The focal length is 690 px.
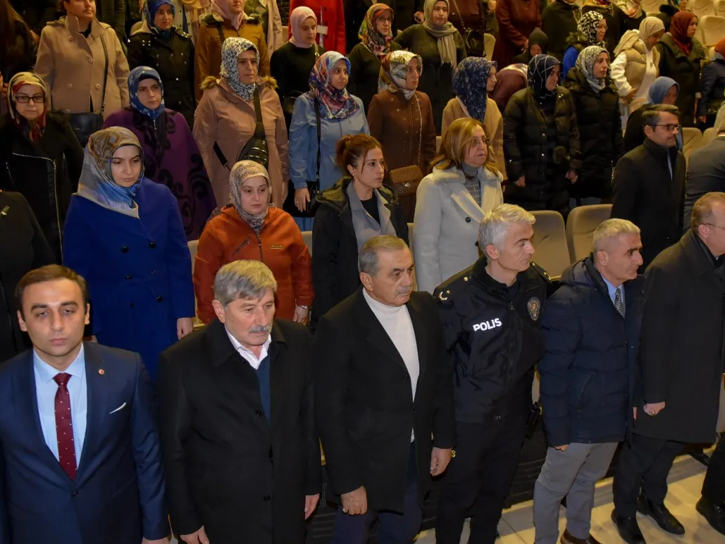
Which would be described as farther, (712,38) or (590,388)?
(712,38)

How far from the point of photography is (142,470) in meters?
2.27

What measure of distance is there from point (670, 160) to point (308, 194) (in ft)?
7.32

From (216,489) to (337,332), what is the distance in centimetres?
65

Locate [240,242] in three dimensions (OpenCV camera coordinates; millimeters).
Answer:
(-538, -129, 3105)

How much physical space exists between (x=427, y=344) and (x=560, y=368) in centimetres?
68

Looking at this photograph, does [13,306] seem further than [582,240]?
No

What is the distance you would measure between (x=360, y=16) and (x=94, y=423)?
4565 mm

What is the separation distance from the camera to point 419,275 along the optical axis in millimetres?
3554

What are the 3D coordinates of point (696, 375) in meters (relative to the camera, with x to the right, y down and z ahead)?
(1.57, 0.49, 3.11)

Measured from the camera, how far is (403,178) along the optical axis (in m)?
4.21

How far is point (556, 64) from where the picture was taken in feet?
15.0

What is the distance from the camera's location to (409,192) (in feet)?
14.0

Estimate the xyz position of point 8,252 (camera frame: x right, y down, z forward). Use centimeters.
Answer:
(-140, -8, 284)

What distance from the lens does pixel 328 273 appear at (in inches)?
131

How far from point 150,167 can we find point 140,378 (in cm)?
183

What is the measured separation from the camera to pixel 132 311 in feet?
9.94

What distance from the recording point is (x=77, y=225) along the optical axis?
2.95m

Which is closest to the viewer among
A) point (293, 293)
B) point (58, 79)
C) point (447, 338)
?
point (447, 338)

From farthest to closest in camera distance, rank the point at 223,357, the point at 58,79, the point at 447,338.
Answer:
the point at 58,79
the point at 447,338
the point at 223,357

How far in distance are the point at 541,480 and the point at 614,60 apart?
433cm

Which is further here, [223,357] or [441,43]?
[441,43]

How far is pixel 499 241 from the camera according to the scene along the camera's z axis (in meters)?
2.60
